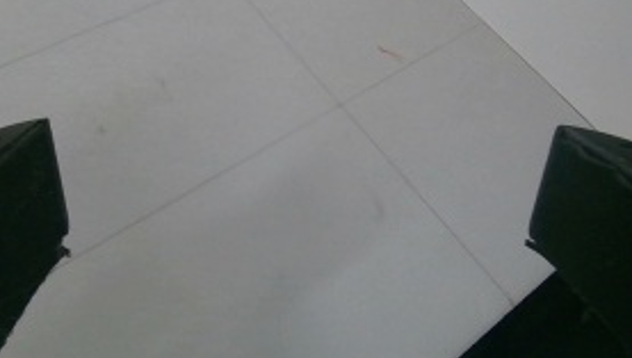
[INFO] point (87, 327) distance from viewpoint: 6 in.
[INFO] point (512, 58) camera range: 10 in.
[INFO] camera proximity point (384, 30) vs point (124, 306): Point (124, 306).
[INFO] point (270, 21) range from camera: 9 in.
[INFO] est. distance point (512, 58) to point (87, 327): 9 in.
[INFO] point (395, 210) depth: 8 in.
